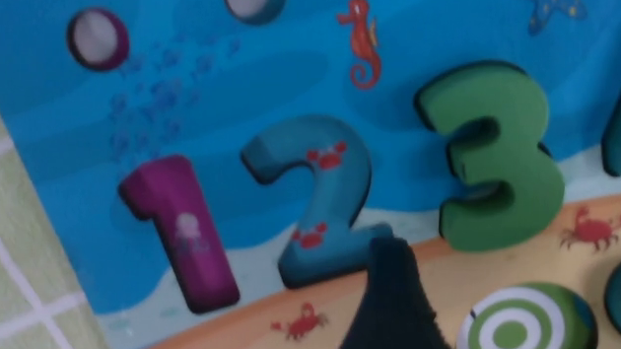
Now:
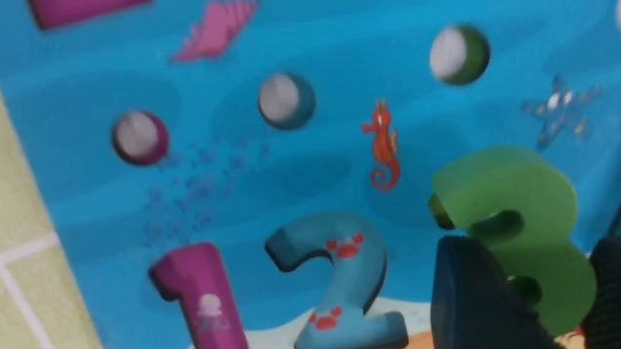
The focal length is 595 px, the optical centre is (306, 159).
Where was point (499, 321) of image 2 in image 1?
on the gripper
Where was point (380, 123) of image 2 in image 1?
[358, 13]
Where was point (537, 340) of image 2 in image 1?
on the gripper
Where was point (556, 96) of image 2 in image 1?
out of view
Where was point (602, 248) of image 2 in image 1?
on the gripper
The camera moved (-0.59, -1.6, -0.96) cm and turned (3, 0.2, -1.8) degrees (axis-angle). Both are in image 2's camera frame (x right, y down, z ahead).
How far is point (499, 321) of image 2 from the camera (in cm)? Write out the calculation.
In image 1: it moves with the camera, so can't triangulate
Estimated depth ≈ 8.0 cm
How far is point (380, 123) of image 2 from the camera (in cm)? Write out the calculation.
In image 1: (358, 13)
Lens distortion: small
Corrected for the turn = (358, 13) rotated by (-3, -0.2, 1.8) degrees = (359, 47)
Shift in y = 47 - 123 = -76 px
Pixels from centre = 47 - 159 = -112 px
Depth = (focal length × move down - pixels from centre × move ahead) / shift = (595 × (-1.6) - (-112) × (-0.96)) / (-76) = (-952 - 107.52) / (-76) = -1059.52 / (-76) = 13.9 cm
